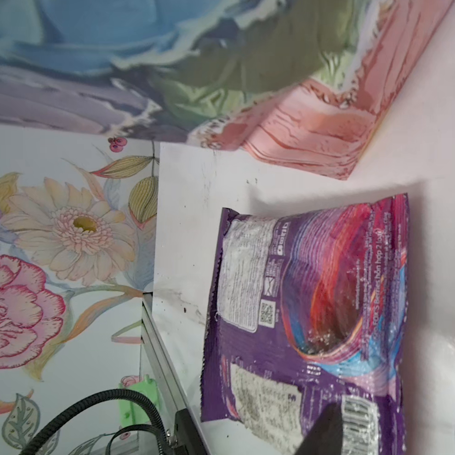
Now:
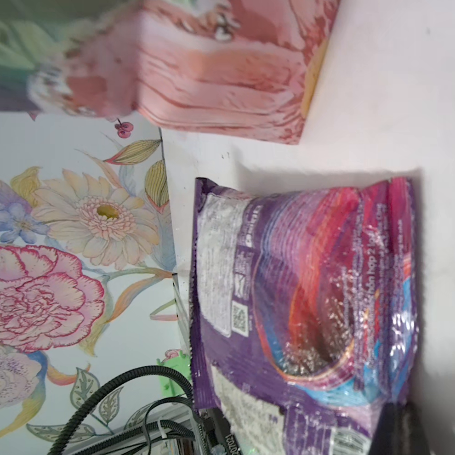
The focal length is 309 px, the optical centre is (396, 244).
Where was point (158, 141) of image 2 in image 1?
[150, 158]
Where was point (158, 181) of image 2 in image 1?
[143, 197]
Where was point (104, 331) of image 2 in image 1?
[56, 352]
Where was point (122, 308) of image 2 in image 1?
[81, 328]
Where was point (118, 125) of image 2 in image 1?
[112, 139]
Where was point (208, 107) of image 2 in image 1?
[302, 149]
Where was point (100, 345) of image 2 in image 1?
[49, 368]
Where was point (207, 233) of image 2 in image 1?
[235, 249]
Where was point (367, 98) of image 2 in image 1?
[424, 154]
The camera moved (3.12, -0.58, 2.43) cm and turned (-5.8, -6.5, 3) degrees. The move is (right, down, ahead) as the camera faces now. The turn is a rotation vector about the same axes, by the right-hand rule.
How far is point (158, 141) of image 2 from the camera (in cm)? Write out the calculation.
Match in image 1: (150, 158)
Lens distortion: small, but non-square pixels can throw off triangulation
Depth by eye ≈ 42.4 cm
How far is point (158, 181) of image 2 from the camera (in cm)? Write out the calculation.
Match in image 1: (143, 197)
Lens distortion: small, but non-square pixels can throw off triangulation
Depth by eye ≈ 44.2 cm
